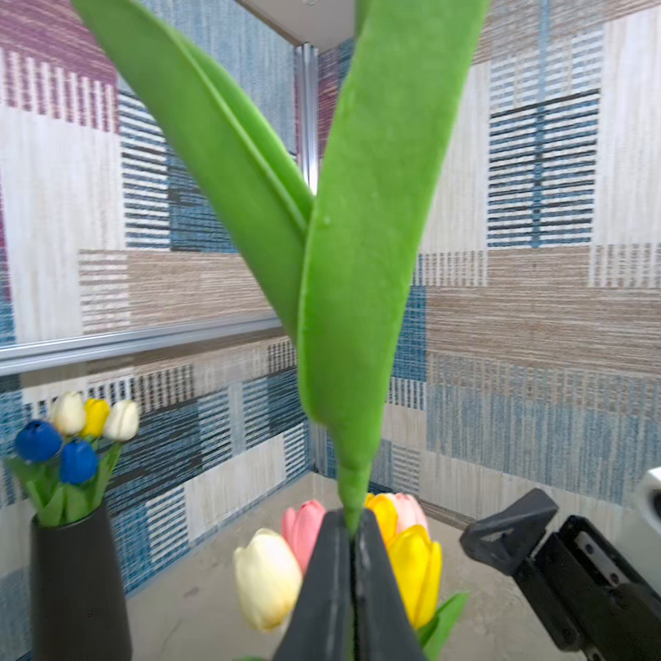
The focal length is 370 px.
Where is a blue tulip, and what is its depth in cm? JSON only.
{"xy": [39, 442], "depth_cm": 36.8}
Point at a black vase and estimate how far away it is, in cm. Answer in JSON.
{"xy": [80, 625], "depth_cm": 41.5}
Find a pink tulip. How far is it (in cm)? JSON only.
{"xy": [300, 526], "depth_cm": 22.8}
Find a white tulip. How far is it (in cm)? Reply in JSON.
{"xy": [264, 563], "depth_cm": 20.3}
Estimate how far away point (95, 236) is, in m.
0.54
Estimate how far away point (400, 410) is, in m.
0.83
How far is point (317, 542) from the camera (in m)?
0.08
